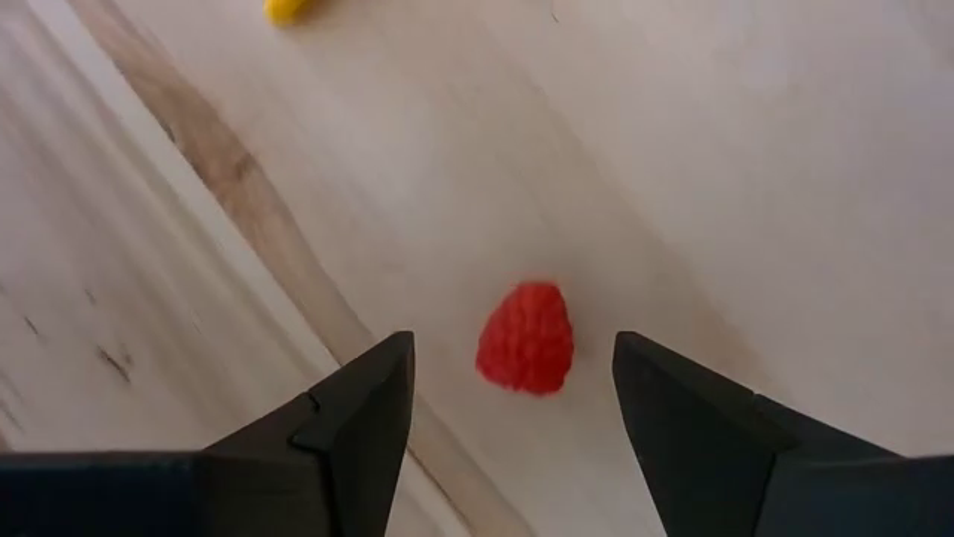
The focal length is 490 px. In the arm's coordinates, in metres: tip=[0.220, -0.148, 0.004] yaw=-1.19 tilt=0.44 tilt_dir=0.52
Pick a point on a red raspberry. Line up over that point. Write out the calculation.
Red raspberry: pixel (525, 352)
Going straight down, the gripper lands at: (523, 354)
Error right in the picture: about 0.000 m
Error up in the picture: about 0.000 m
Picture right, in the arm's axes = (cos(yaw), sin(yaw)) = (cos(-1.19), sin(-1.19)) = (0.372, -0.928)
Picture up, in the arm's axes = (-sin(yaw), cos(yaw)) = (0.928, 0.372)
Move = error right * picture right + error up * picture up = 0.000 * (0.372, -0.928) + 0.000 * (0.928, 0.372) = (0.000, 0.000) m
Goal = tip + move = (0.220, -0.148) + (0.000, 0.000) = (0.220, -0.148) m
Length of the move = sqrt(0.000^2 + 0.000^2) = 0.000 m
Lined up already (within 0.02 m)? 0.000 < 0.02, so yes
